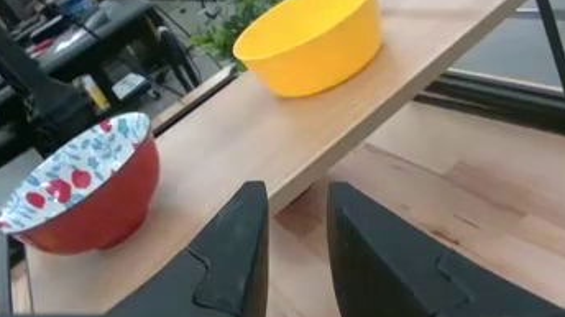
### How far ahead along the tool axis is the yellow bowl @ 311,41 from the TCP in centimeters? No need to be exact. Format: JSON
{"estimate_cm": 26}

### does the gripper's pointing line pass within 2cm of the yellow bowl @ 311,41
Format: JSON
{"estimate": false}

